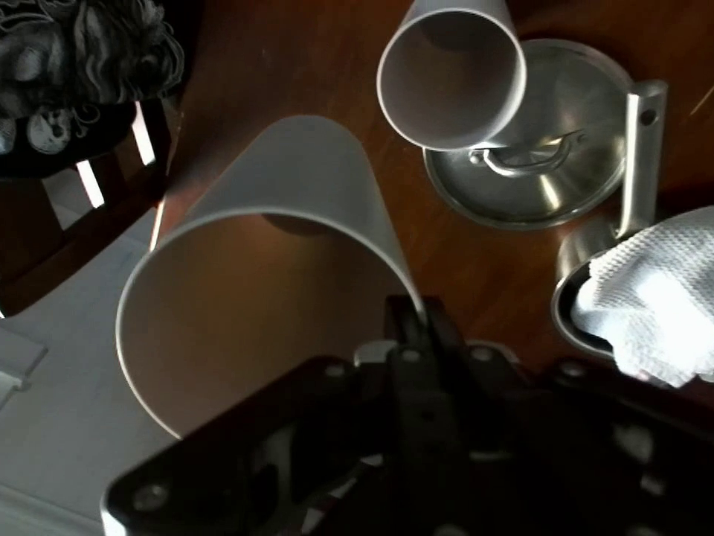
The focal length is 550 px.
Please tell me whether the spot at pixel (x=50, y=324) or the spot at pixel (x=59, y=492) is farther from the camera.

spot at pixel (x=50, y=324)

Please tell me whether the spot at pixel (x=186, y=411) or the spot at pixel (x=124, y=153) is farther from the camera.

spot at pixel (x=124, y=153)

Please tell me whether the spot at pixel (x=674, y=179) or the spot at pixel (x=281, y=257) is farther from the camera.

spot at pixel (x=674, y=179)

What's the as-the-crow-flies distance from the spot at pixel (x=123, y=245) to the spot at pixel (x=674, y=179) in cm? No need to be exact. Leave out the unit.

132

depth of the spot at pixel (x=123, y=245)
Measure in cm. No need to be exact. Leave out the unit.

147

Between the spot at pixel (x=59, y=492) and the spot at pixel (x=50, y=324), what's the distance in cm? No need to be exact. Leave out the unit.

39

